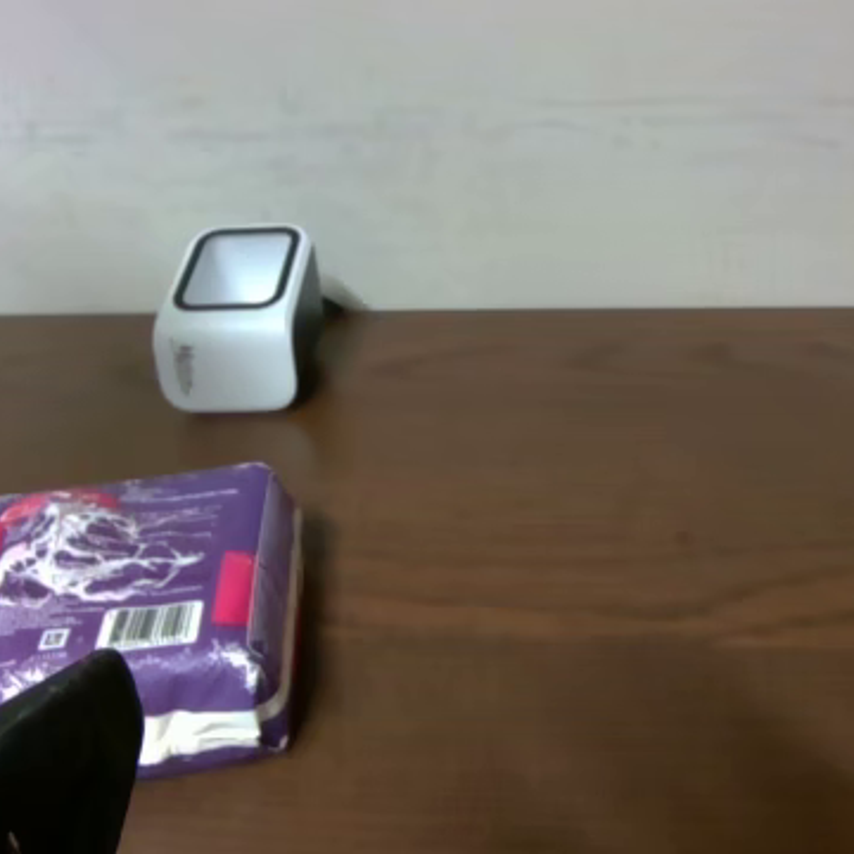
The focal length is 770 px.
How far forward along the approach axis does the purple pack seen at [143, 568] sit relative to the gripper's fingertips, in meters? 0.160 meters or so.
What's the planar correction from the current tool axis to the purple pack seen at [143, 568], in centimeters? Aligning the claw with the purple pack seen at [143, 568] in the tool frame takes 13.4 centimeters left and 9.3 centimeters down.
